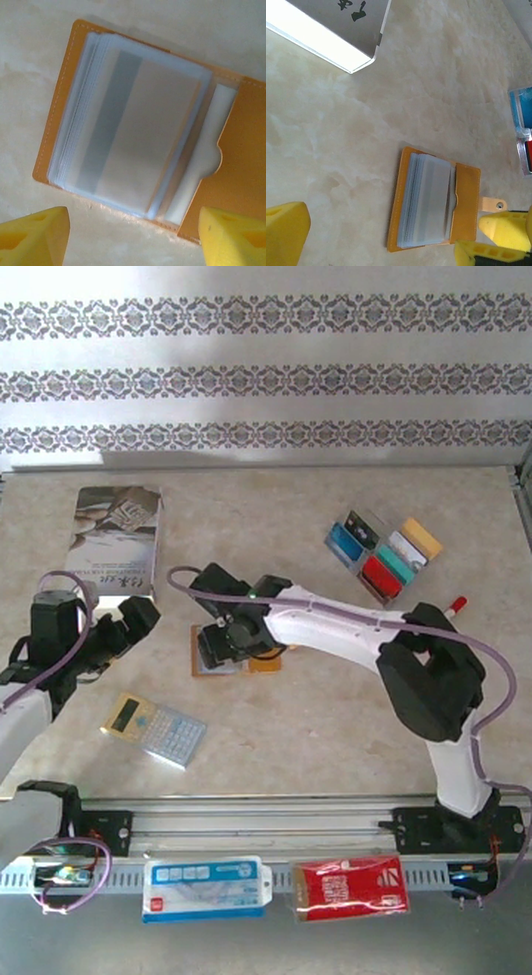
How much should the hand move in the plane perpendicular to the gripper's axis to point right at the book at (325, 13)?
62 mm to the left and 81 mm up to line up with the book at (325, 13).
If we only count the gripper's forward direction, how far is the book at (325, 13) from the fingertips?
Around 95 mm to go.
